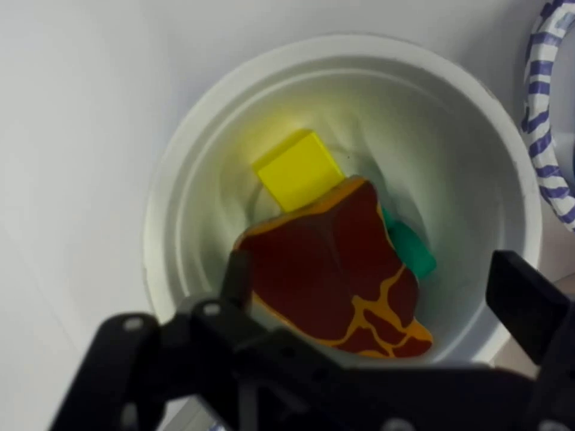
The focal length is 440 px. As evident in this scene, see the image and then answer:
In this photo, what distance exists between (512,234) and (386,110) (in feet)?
0.249

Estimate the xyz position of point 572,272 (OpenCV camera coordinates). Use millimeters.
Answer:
(163, 33, 252)

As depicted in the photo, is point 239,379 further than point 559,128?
No

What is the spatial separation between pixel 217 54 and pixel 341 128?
0.227ft

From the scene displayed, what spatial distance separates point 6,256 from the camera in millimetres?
213

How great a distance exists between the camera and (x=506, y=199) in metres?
0.187

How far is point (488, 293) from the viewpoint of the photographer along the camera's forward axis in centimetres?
16.0

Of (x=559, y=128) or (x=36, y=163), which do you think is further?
(x=559, y=128)

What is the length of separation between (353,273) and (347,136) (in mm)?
65

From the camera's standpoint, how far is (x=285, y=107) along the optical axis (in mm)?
176

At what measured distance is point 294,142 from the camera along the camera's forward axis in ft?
0.615

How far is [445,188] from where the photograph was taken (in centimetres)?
20.8

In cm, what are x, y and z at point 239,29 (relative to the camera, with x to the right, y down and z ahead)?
(-2.3, -8.9, 20.9)

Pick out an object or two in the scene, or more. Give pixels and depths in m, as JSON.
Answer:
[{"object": "toy steak", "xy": [318, 270], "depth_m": 0.179}, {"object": "yellow block", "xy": [300, 170], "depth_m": 0.190}, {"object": "white bowl", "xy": [450, 102], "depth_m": 0.170}]

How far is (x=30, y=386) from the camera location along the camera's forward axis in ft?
0.738

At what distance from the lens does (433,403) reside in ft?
0.281

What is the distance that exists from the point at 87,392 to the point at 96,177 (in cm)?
14.7

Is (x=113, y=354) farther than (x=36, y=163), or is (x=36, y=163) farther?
(x=36, y=163)
